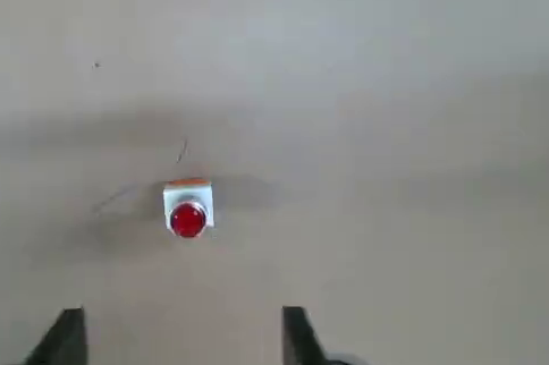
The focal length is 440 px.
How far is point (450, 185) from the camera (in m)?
0.383
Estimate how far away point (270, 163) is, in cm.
37.6
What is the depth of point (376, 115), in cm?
37.0
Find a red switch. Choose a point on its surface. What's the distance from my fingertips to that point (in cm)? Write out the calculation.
Where the fingertips would meet: pixel (187, 319), depth ≈ 15.6 cm
Red switch: pixel (189, 219), depth ≈ 30.3 cm
Forward = object depth − fingertip depth = 30.3 − 15.6 = 14.7 cm
Right of the fingertips ≈ -0.6 cm
Down from the fingertips ≈ -1.7 cm
Total distance = √(forward² + right² + down²) = √(14.7² + (-0.6)² + (-1.7)²) = 14.8 cm
